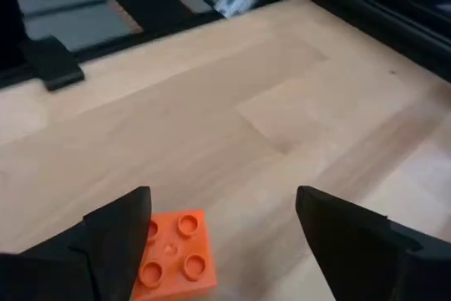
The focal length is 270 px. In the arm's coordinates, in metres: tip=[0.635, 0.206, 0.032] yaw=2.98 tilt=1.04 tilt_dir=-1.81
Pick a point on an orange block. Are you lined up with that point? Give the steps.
Orange block: at (174, 254)
Spot straight below the gripper: (215, 224)
Offset right in the image ≈ -0.020 m
Offset up in the image ≈ -0.021 m
Image right, in the arm's axes = (cos(yaw), sin(yaw)) = (cos(2.98), sin(2.98)) = (-0.987, 0.161)
Image up, in the arm's axes = (-sin(yaw), cos(yaw)) = (-0.161, -0.987)
Move = offset right * image right + offset up * image up = -0.020 * (-0.987, 0.161) + (-0.021) * (-0.161, -0.987) = (0.023, 0.018) m
Target = tip + move = (0.635, 0.206) + (0.023, 0.018) = (0.658, 0.224) m
Distance to move = sqrt(0.023^2 + 0.018^2) = 0.029 m
Lined up (within 0.02 m)? 0.029 >= 0.02, so no
